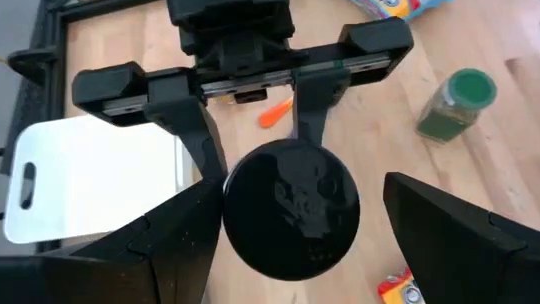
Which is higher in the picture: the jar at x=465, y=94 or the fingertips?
The jar at x=465, y=94.
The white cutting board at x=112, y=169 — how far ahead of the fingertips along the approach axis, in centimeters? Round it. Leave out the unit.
24
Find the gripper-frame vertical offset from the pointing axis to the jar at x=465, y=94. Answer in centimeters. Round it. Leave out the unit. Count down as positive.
2
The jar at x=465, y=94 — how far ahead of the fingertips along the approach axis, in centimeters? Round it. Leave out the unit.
21
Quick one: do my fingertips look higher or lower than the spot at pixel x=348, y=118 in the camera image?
Lower.
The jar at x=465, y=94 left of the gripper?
No.
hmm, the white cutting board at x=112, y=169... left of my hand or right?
left
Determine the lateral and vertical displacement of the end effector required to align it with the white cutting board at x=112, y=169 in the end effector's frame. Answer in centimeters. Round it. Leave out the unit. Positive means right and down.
(-20, 12)
